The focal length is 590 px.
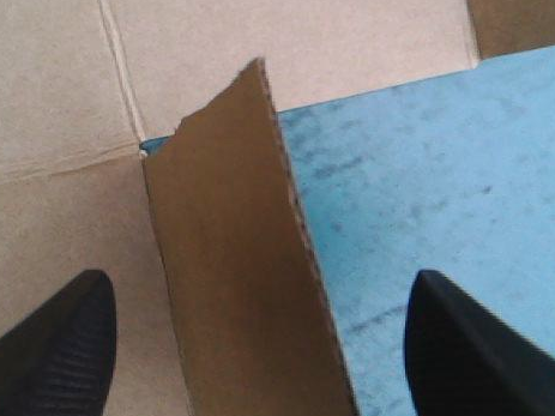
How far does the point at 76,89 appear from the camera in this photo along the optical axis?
0.17 metres

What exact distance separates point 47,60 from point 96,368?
0.10 meters

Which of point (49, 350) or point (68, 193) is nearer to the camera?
point (49, 350)

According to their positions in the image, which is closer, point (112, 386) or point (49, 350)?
point (49, 350)

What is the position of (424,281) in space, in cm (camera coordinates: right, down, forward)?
(2.8, 1.4, 11.5)

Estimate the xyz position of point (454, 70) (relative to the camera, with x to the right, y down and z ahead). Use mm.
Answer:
(54, -42, 181)

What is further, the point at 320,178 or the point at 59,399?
the point at 320,178

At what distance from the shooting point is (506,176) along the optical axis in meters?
0.19

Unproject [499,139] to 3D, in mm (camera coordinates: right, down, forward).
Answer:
(69, -21, 187)

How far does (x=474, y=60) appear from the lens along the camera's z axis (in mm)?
181

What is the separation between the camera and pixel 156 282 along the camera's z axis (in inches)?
7.01

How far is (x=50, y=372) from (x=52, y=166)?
0.09 metres

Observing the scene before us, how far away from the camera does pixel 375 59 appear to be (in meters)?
0.18

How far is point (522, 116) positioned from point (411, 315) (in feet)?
0.32

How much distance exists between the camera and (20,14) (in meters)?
0.16

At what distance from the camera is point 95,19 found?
0.16 m

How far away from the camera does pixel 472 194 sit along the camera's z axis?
189 mm

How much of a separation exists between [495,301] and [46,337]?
0.482 ft

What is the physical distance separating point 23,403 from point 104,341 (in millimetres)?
35

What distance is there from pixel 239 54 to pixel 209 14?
1.4 centimetres

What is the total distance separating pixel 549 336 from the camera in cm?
19.8
